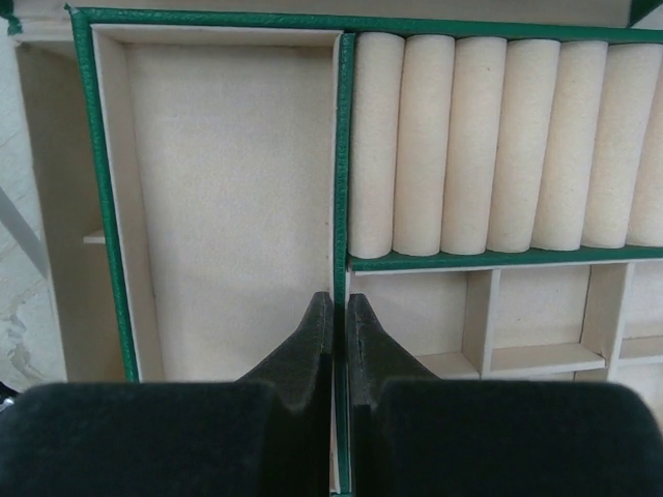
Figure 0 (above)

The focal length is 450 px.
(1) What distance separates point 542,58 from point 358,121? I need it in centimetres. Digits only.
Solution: 5.5
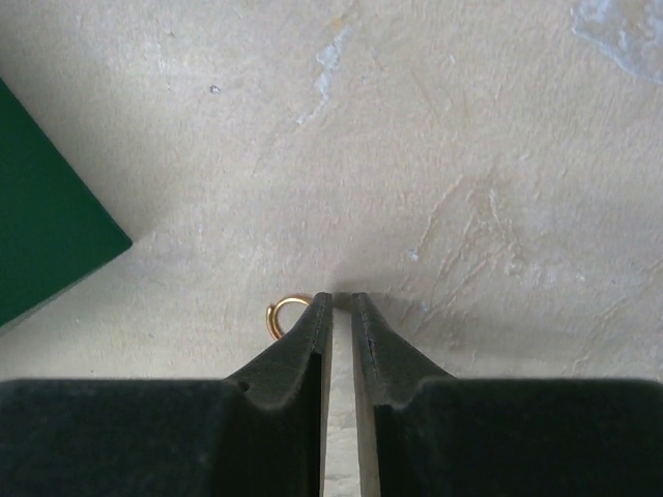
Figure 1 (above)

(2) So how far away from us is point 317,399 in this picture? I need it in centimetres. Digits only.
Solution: 9.3
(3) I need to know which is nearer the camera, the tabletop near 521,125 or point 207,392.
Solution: point 207,392
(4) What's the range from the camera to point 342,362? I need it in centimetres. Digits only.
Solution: 16.4
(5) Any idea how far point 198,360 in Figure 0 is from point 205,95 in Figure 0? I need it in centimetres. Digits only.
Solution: 8.8
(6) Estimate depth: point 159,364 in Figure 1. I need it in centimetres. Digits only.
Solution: 17.7
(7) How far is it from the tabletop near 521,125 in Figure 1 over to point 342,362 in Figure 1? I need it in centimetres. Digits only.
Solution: 9.9
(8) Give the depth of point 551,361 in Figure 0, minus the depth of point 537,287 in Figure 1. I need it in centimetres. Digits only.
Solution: 2.3
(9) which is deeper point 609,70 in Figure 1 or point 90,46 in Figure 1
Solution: point 90,46 in Figure 1
